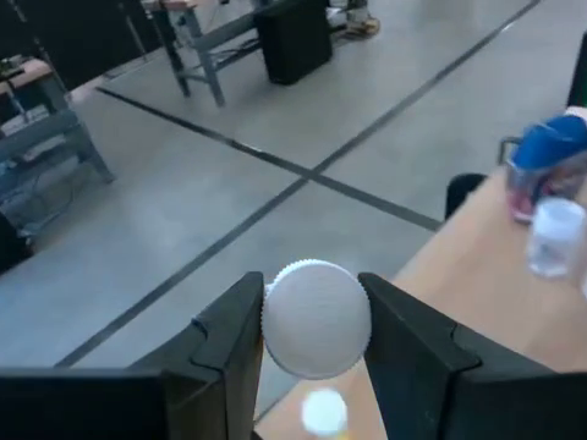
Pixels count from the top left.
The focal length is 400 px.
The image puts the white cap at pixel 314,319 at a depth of 0.09 m.
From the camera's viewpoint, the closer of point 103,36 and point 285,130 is point 285,130.
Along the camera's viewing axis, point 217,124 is 3.25 m out.
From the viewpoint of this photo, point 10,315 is 1.98 m away.
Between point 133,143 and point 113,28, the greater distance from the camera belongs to point 113,28.
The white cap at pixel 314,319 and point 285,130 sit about 2.89 m from each other.
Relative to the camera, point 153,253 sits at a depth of 2.12 m.
